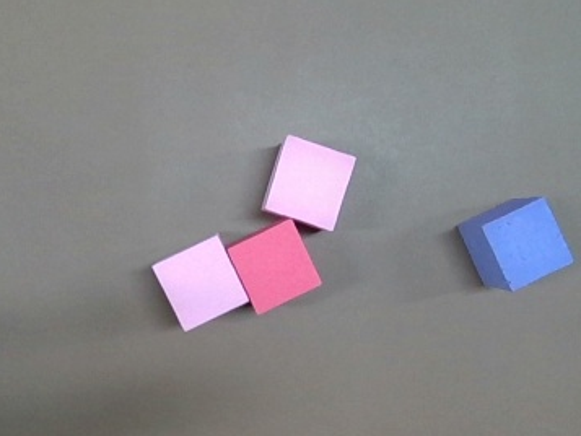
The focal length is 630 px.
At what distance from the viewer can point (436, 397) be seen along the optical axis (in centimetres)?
58.4

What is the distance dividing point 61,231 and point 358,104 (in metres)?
0.289

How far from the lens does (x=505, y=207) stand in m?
0.561

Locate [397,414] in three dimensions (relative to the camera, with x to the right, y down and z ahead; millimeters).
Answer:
(101, 184, 581)

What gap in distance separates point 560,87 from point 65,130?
44.5 centimetres

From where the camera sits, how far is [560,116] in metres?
0.594

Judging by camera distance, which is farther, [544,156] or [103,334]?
[544,156]

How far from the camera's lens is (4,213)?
0.549 meters

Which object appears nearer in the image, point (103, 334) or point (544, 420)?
point (103, 334)

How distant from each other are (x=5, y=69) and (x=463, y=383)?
501 millimetres

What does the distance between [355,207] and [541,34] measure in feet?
0.743

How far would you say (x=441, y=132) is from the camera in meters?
0.584

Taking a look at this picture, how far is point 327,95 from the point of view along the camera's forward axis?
0.576 meters

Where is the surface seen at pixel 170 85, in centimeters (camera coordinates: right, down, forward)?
(-10.6, -11.6, 56.3)

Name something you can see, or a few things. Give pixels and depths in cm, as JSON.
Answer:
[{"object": "purple block", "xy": [518, 241], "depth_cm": 52.7}, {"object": "red block", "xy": [277, 264], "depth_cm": 51.0}]

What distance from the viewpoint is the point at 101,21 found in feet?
1.831

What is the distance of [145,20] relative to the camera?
1.842ft
